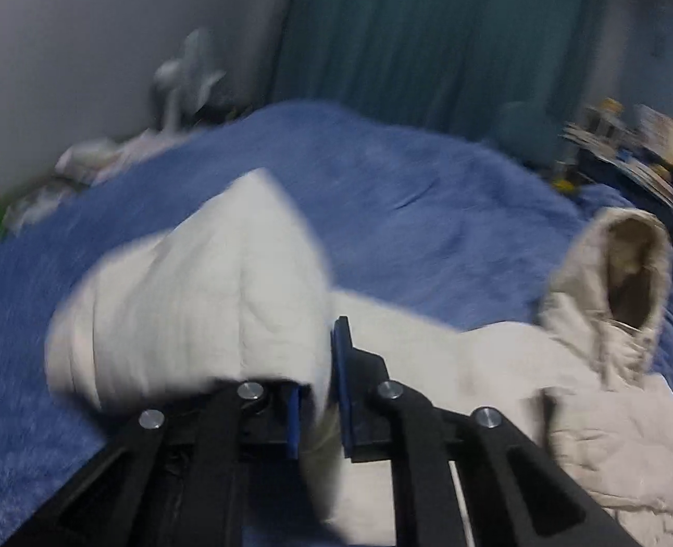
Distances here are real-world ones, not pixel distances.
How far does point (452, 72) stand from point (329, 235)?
1990 mm

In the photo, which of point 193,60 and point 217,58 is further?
point 217,58

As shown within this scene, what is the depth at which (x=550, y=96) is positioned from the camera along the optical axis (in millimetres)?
1595

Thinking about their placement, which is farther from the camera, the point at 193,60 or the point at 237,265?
the point at 193,60

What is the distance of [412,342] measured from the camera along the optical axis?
0.26 meters

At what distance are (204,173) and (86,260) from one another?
0.24 m

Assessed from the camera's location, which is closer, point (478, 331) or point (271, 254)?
point (271, 254)

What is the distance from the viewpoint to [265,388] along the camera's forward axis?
81 millimetres

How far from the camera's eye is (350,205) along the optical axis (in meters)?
0.48

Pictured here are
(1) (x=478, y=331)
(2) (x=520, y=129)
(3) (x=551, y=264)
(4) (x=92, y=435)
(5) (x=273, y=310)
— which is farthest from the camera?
(2) (x=520, y=129)

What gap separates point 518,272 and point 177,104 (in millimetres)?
1608

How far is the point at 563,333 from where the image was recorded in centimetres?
35.2

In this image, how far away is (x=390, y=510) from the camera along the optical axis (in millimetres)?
152

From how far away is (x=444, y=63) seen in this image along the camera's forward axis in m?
1.69

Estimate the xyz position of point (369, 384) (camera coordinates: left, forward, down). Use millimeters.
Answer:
(-9, 86, 31)

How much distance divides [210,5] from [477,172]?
1633mm

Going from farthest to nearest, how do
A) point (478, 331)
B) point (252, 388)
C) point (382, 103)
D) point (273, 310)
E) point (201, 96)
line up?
point (382, 103) → point (201, 96) → point (478, 331) → point (273, 310) → point (252, 388)

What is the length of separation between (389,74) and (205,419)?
2.25 metres

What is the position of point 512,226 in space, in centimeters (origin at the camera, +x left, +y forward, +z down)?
(-37.9, 60.8, -9.4)

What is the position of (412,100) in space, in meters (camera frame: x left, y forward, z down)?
(-0.530, 1.895, -1.156)

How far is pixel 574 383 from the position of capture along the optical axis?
295 millimetres

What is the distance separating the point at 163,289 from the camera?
0.12m
